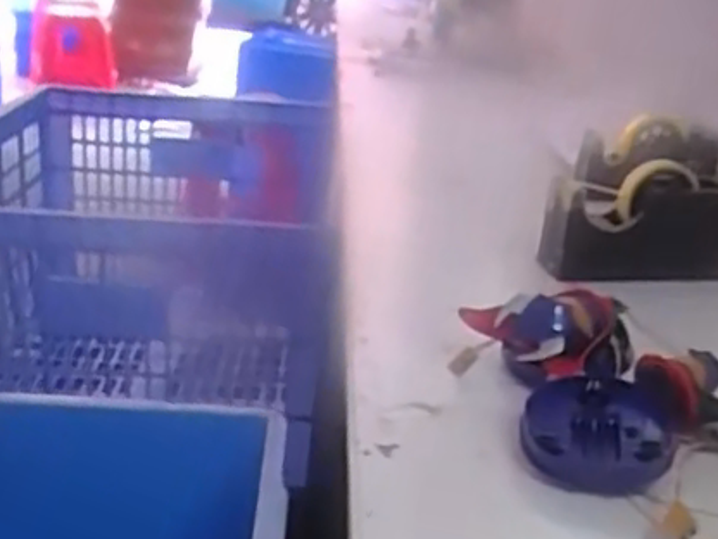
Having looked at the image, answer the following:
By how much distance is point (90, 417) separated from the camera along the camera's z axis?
0.912m

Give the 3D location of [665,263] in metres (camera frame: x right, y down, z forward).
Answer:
(0.329, -0.006, 1.034)

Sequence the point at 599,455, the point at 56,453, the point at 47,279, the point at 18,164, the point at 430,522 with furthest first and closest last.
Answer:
the point at 18,164 → the point at 47,279 → the point at 56,453 → the point at 599,455 → the point at 430,522

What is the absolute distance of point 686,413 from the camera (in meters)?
0.714

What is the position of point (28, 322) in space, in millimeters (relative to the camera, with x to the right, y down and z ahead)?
(-453, 72, 1359)

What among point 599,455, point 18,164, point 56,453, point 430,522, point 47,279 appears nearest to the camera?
point 430,522

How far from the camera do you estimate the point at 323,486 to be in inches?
51.54

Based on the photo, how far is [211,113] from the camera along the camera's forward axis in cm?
212.5

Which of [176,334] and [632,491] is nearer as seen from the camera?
[632,491]

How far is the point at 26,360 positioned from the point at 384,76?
1098 millimetres

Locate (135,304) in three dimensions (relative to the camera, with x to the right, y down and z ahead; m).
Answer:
(-0.306, 0.049, 1.352)

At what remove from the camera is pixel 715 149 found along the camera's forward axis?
1225 millimetres

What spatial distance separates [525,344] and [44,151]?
1.458 meters

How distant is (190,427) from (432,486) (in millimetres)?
314

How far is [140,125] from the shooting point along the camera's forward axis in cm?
185.8

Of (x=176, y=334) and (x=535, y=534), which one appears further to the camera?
(x=176, y=334)

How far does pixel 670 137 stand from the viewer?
4.055 ft

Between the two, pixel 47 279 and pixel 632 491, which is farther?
pixel 47 279

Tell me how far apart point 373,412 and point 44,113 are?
1.388 meters

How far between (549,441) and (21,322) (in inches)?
35.53

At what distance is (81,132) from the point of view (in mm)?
1920

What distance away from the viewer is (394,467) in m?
0.670

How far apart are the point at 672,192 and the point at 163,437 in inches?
21.84
